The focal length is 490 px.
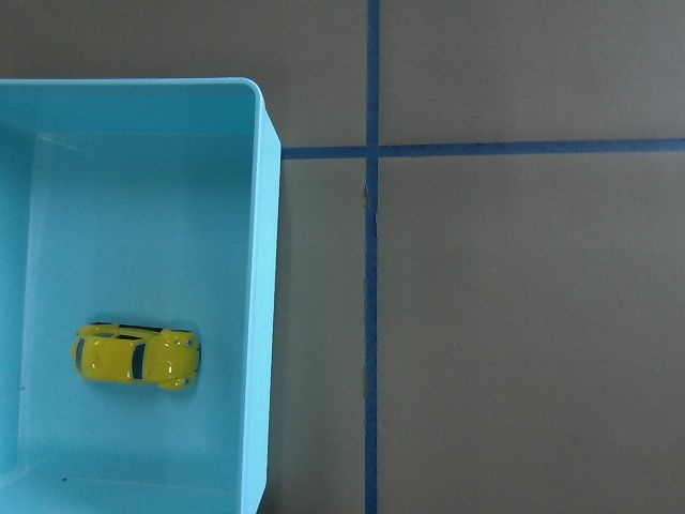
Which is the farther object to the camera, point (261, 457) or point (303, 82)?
point (303, 82)

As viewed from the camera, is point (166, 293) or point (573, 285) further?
point (166, 293)

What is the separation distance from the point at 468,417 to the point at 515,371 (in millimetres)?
54

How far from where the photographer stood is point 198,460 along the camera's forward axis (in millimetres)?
424

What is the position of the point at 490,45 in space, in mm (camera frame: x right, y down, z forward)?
(124, -178, 419)

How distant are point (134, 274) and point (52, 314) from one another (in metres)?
0.08

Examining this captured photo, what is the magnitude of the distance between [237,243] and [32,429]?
24.7 cm

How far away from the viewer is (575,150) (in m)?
0.41

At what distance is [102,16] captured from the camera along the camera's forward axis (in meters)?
0.45

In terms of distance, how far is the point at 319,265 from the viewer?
1.390 ft

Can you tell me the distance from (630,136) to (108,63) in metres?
0.46

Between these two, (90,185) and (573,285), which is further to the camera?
(90,185)

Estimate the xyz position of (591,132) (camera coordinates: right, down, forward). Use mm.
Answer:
(204, -102, 408)

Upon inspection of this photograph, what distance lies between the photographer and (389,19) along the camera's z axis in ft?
1.40

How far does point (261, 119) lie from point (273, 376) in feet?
0.71

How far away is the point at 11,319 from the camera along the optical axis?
42.8 cm

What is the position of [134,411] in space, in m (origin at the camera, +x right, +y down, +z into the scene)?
(-0.182, 0.136, 0.430)

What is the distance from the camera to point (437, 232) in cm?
41.6

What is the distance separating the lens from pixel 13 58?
1.494 ft

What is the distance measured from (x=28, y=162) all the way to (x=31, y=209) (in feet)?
0.14

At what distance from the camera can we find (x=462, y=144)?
41.7 centimetres
